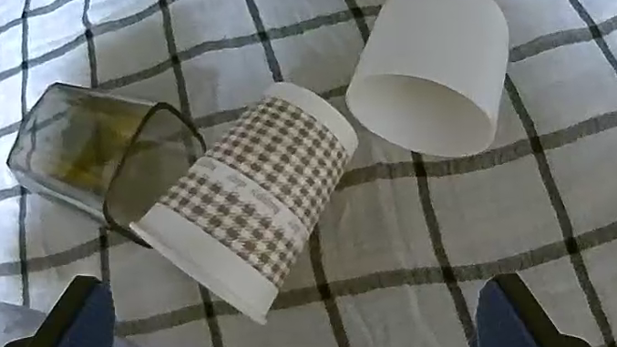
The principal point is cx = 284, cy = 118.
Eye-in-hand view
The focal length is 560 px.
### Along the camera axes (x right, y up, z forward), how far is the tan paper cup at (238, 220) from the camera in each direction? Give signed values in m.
[-0.021, -0.034, 0.213]

